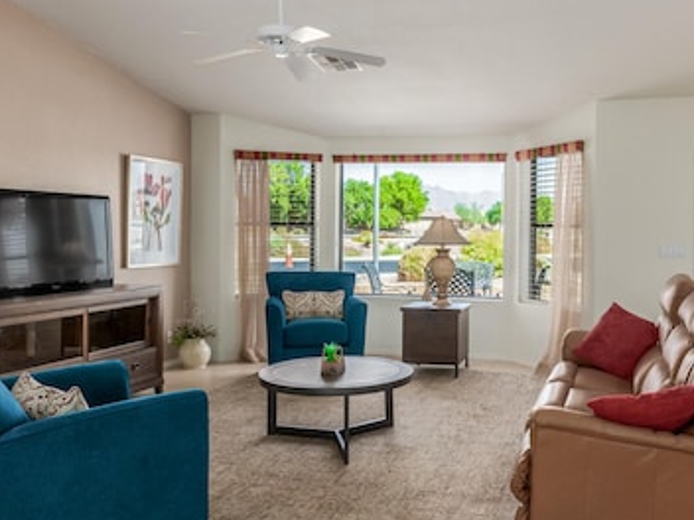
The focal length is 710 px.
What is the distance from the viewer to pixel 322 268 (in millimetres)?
7375

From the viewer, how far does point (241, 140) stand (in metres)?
6.84

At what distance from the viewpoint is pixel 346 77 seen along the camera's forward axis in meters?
5.49

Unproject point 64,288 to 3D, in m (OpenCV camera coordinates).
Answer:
(-1.89, 0.18, 5.11)

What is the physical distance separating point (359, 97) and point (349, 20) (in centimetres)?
156

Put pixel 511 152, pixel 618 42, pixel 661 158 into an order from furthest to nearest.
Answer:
pixel 511 152
pixel 661 158
pixel 618 42

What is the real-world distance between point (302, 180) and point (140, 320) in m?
2.34

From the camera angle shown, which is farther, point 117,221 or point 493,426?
point 117,221

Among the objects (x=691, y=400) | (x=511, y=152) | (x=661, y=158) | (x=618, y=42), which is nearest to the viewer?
(x=691, y=400)

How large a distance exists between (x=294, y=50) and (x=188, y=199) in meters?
3.62

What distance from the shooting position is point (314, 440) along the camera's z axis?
14.1ft

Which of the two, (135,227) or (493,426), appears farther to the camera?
(135,227)

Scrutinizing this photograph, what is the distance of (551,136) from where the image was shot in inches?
243

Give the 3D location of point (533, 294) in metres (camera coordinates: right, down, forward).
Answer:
(1.74, 0.32, 6.48)

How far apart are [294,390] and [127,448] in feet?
4.68

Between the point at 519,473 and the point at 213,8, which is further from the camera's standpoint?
the point at 213,8

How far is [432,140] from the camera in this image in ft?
22.8

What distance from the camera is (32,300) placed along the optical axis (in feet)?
15.2

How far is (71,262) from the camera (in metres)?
5.17

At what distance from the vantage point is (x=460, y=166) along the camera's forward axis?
6.99 meters

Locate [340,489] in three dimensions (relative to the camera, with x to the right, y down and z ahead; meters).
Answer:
(-0.02, 1.09, 3.50)

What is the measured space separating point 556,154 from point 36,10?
13.5 feet

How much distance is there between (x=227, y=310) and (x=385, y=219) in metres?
1.79
